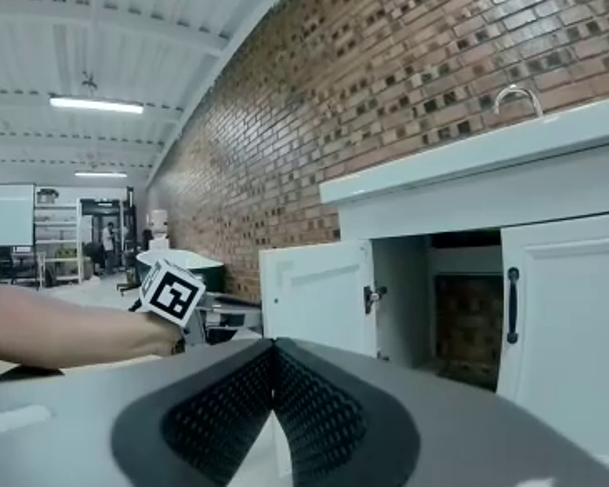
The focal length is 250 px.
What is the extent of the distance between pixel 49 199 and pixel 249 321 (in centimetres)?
524.8

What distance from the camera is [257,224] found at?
1.656 meters

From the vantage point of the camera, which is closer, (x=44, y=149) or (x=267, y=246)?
(x=267, y=246)

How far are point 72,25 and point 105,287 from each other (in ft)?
11.667

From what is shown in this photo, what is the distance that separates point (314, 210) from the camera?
1.264 meters

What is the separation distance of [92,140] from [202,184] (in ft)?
8.876

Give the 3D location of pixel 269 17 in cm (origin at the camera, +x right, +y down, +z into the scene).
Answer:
(-20.5, -156.8, 134.4)

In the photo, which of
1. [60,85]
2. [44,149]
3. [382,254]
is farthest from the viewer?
[44,149]

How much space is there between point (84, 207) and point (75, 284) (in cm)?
138.8

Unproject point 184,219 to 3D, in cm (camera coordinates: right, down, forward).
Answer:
(-151.7, -29.0, 295.4)

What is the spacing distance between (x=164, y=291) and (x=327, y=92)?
1.158 meters

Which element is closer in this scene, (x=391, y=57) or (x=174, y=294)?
(x=174, y=294)

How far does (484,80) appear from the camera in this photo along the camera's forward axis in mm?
613

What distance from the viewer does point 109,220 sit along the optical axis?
375.3cm

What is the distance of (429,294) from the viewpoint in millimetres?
837

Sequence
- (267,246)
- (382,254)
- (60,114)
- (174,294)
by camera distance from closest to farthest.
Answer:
(174,294), (382,254), (267,246), (60,114)

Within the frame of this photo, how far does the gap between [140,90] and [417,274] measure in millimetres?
3334

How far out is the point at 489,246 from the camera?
68.7 cm

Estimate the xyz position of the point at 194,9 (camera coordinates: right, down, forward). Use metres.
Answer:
(-0.870, -1.937, 1.445)

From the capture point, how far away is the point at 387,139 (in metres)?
0.910

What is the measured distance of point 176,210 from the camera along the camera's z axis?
325.9 centimetres

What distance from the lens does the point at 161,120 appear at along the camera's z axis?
2.841 metres

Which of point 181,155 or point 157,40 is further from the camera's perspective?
point 181,155
